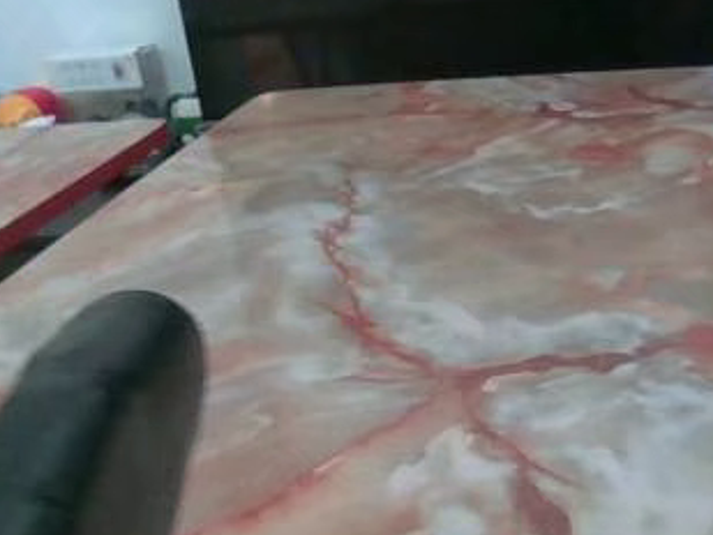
Query: Given 200 millimetres, is the spot at (536,441) nearer the camera than that?
Result: No
Query: Please report the distance between the lens and the spot at (633,395). No need to be exact.
Result: I'd estimate 362 millimetres.
Query: From where the camera is, is the spot at (471,141) the more distant one compared to the spot at (33,323)?
Result: Yes
